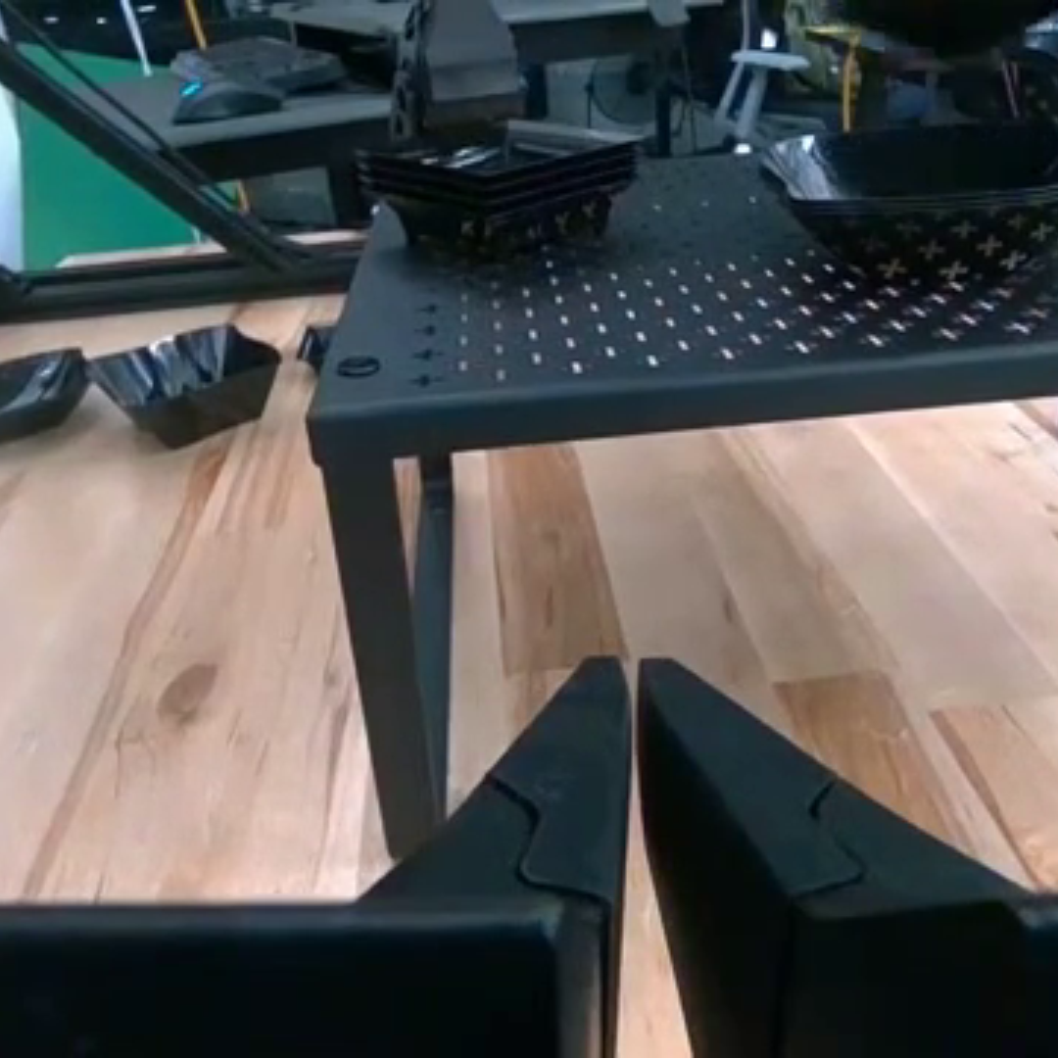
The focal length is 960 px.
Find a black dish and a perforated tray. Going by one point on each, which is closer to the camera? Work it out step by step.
Black dish: at (189, 383), depth ≈ 51.4 cm
Perforated tray: at (692, 324), depth ≈ 22.0 cm
Compare the depths: 22.0 < 51.4
Answer: perforated tray
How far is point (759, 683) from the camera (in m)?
0.321
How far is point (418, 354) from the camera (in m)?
0.218
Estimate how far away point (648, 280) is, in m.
0.249
